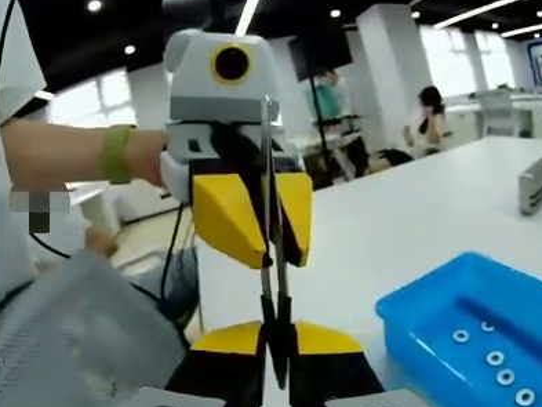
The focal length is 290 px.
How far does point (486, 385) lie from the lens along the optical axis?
0.139 m

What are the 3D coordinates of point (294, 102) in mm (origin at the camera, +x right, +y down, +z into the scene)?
(367, -1573, 4372)

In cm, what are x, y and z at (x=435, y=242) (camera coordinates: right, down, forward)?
(23.7, 6.0, 37.4)

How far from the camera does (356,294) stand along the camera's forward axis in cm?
31.8

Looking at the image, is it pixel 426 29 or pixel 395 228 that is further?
pixel 426 29

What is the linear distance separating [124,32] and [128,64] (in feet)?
2.700

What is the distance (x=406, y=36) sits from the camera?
10.783ft

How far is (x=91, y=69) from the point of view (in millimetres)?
3360

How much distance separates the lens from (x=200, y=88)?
176 mm

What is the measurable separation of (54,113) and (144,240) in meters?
2.614

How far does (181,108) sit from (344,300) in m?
0.263

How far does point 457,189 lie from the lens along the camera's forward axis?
530 mm

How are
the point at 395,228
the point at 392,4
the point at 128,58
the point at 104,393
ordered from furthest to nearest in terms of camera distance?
1. the point at 128,58
2. the point at 392,4
3. the point at 395,228
4. the point at 104,393

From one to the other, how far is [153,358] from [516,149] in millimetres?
1037

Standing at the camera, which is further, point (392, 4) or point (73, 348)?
point (392, 4)

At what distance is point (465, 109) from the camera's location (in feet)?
8.179

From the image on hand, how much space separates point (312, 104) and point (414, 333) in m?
1.890

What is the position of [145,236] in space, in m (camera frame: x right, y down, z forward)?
(-1.472, 0.407, 3.201)

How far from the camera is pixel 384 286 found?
317mm

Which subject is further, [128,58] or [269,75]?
[128,58]

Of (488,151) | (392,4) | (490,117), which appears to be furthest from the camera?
(392,4)

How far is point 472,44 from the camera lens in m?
4.325

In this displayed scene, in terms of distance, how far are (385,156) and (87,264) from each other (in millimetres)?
2283
